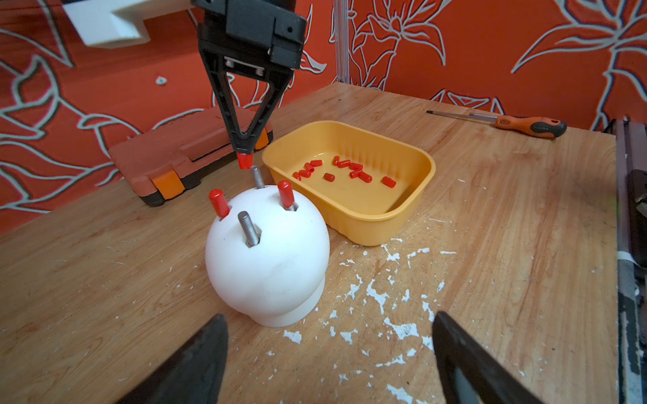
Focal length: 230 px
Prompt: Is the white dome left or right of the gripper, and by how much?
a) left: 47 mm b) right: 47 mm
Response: a)

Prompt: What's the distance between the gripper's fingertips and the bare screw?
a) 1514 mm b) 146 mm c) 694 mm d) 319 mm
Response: b)

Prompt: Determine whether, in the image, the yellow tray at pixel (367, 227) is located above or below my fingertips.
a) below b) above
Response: b)

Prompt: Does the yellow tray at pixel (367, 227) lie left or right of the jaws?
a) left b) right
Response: b)

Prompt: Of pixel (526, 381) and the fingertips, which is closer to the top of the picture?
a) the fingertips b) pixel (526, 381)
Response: a)

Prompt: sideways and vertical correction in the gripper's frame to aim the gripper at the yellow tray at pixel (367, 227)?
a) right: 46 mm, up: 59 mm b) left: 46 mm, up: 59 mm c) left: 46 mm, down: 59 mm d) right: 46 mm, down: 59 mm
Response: d)

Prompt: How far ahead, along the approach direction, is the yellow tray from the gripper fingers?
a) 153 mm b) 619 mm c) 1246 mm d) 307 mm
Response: a)

